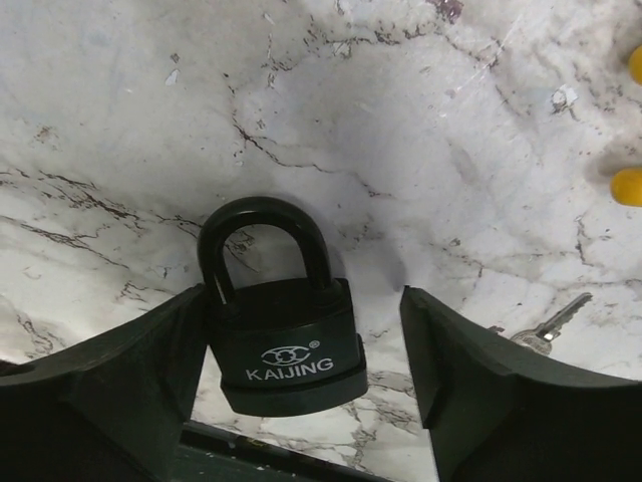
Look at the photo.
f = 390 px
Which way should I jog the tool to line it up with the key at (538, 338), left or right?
right
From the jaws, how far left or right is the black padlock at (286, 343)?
0.6 cm left
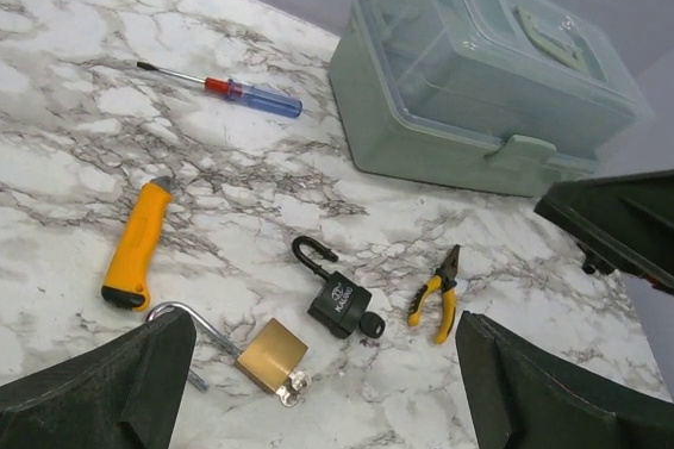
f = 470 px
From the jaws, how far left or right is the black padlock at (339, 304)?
0.1 cm right
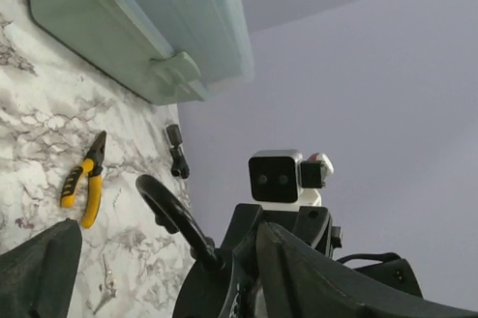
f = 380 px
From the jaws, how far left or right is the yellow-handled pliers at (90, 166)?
10.8 cm left
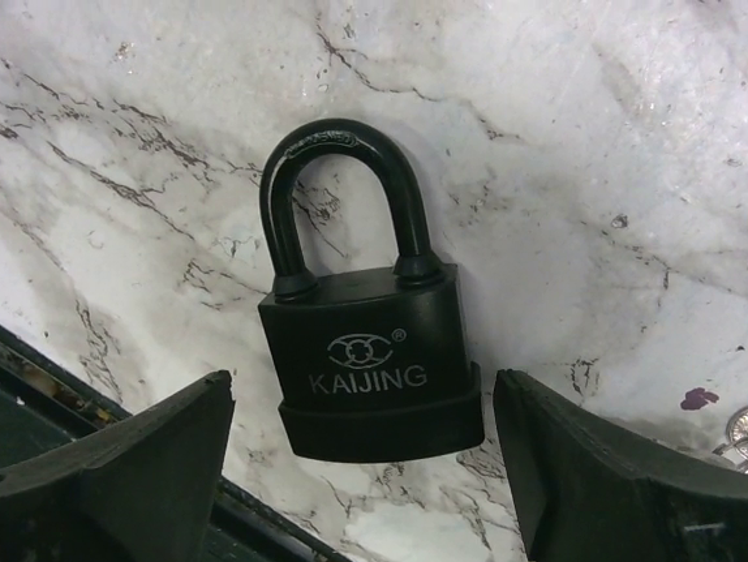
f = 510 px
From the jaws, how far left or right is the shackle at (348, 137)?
0.3 cm left
